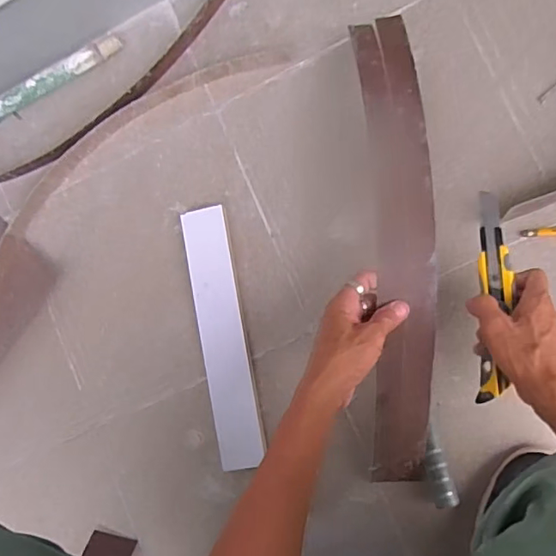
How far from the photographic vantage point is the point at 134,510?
23.98 inches

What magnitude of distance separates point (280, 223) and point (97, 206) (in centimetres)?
24.2

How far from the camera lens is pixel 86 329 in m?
0.655

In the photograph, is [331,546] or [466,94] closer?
[331,546]

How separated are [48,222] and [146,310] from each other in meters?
0.179

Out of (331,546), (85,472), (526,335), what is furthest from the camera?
(85,472)

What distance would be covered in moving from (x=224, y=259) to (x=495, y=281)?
297 millimetres

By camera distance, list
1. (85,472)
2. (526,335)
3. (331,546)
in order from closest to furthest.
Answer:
(526,335) < (331,546) < (85,472)

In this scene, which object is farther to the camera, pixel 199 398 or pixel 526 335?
pixel 199 398

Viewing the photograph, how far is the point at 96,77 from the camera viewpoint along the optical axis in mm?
712

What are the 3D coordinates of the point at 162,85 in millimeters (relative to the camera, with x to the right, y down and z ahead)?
(-143, -232, 677)

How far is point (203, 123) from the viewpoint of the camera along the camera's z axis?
26.46 inches

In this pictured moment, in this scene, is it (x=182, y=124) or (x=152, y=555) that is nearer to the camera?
(x=152, y=555)

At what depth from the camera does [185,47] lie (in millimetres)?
688

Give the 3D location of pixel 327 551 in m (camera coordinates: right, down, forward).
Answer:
(0.057, 0.316, 0.560)

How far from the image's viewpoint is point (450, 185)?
0.616 m

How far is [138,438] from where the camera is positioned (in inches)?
24.46

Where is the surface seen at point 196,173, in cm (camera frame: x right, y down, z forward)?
(-10.1, -12.5, 66.5)

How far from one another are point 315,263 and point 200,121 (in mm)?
231

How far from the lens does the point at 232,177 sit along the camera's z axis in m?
0.656

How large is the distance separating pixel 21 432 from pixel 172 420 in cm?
19.7

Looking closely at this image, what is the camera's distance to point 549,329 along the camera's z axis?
0.448m

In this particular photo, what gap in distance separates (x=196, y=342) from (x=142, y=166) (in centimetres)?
23.5
